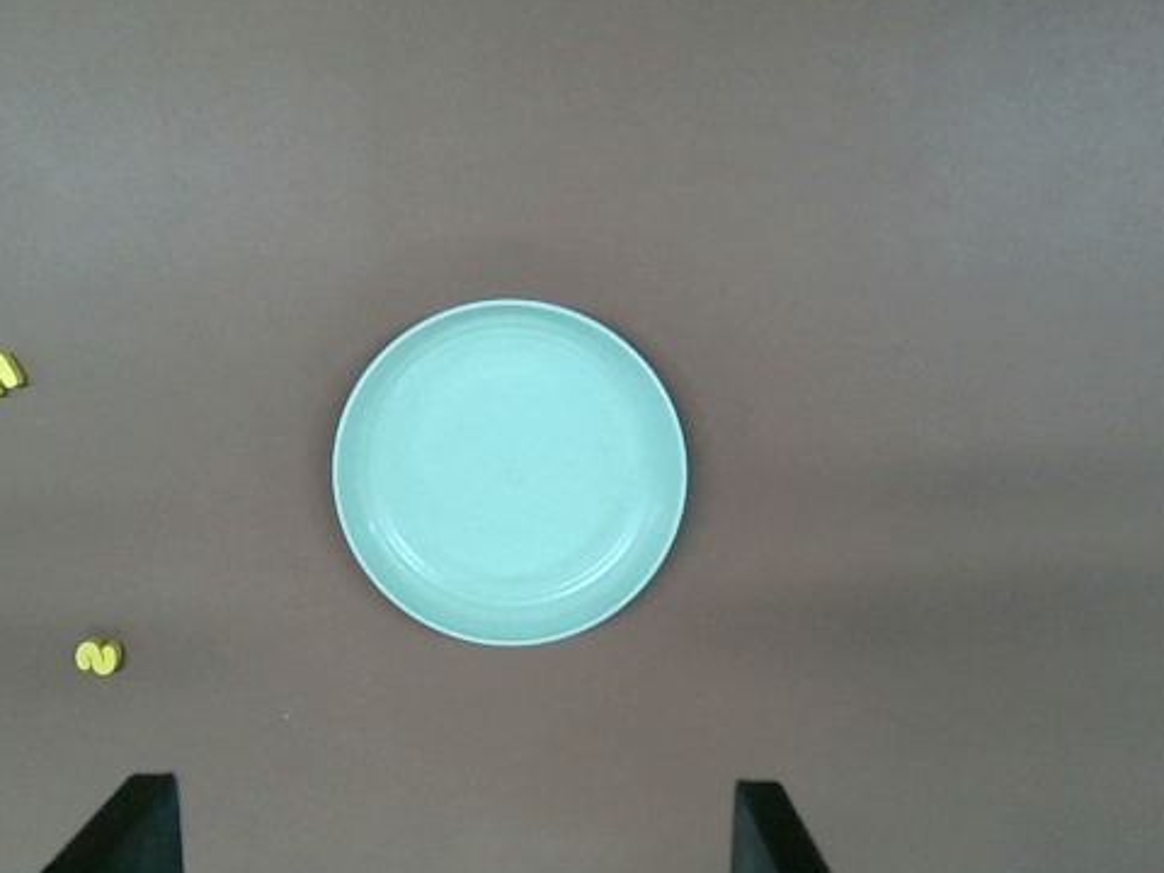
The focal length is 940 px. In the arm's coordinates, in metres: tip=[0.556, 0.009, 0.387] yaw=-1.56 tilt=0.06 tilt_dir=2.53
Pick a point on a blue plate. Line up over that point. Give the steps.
Blue plate: at (508, 454)
Where the gripper would land: (524, 454)
Gap right in the image: about -0.010 m
Gap up in the image: about 0.000 m
Image right, in the arm's axes = (cos(yaw), sin(yaw)) = (cos(-1.56), sin(-1.56)) = (0.011, -1.000)
Image up, in the arm's axes = (-sin(yaw), cos(yaw)) = (1.000, 0.011)
Move = gap right * image right + gap up * image up = -0.010 * (0.011, -1.000) + 0.000 * (1.000, 0.011) = (0.000, 0.010) m
Goal = tip + move = (0.556, 0.009) + (0.000, 0.010) = (0.556, 0.019) m
Distance to move = sqrt(0.000^2 + 0.010^2) = 0.010 m
Already lined up (within 0.02 m)? 0.010 < 0.02, so yes
